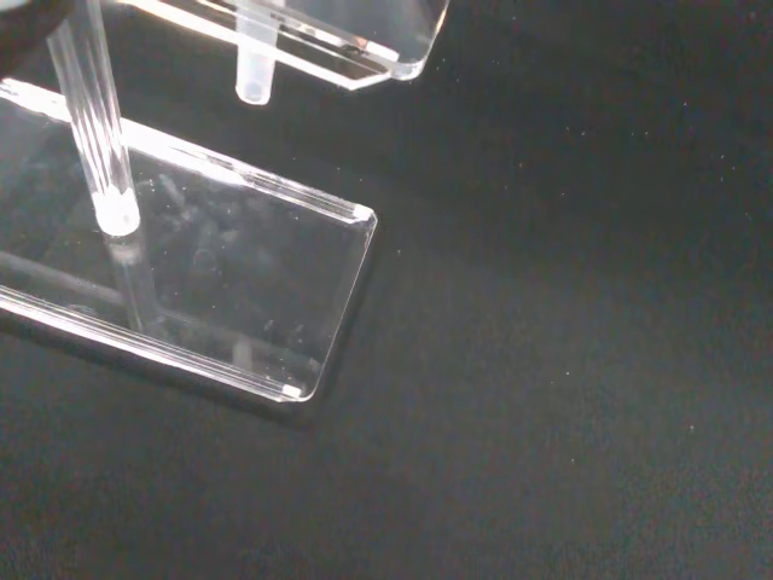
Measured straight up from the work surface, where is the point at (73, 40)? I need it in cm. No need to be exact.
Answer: 11 cm
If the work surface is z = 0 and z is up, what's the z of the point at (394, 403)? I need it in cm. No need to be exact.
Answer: 0 cm
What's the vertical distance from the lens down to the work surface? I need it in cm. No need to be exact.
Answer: 28 cm
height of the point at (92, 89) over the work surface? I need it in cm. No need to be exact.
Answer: 9 cm
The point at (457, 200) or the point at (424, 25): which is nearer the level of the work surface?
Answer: The point at (457, 200)
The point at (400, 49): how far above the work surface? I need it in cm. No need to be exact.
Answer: 18 cm
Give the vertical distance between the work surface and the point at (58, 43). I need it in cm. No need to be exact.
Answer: 11 cm
